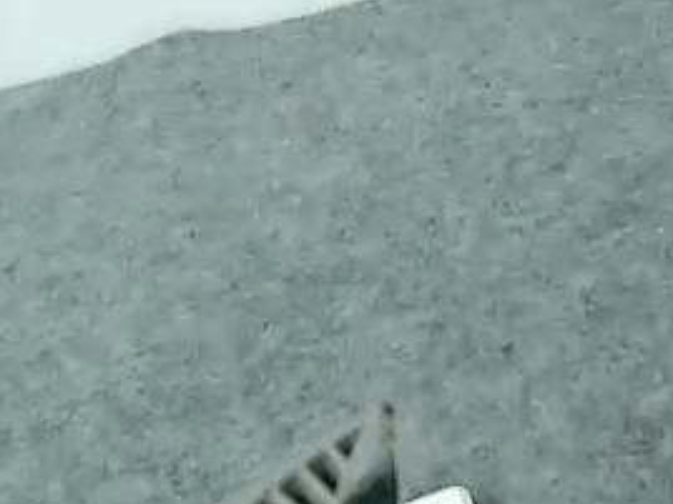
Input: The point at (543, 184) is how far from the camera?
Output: 38.5 cm or so.
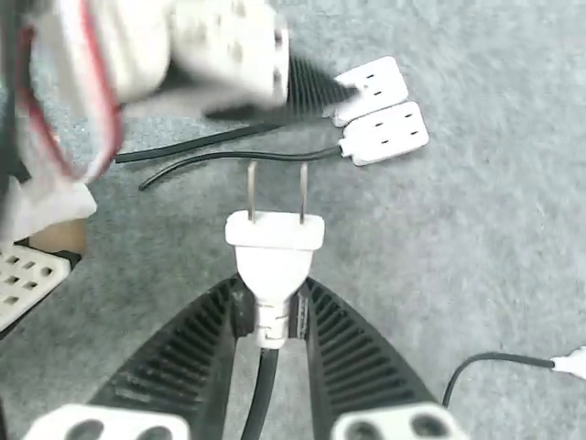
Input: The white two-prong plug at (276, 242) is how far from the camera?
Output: 11.9 cm or so.
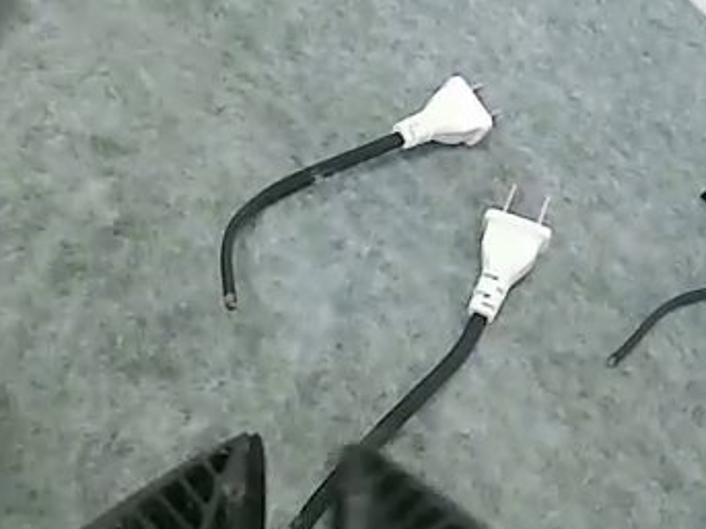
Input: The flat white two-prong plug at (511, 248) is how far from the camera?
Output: 31.7 cm or so.
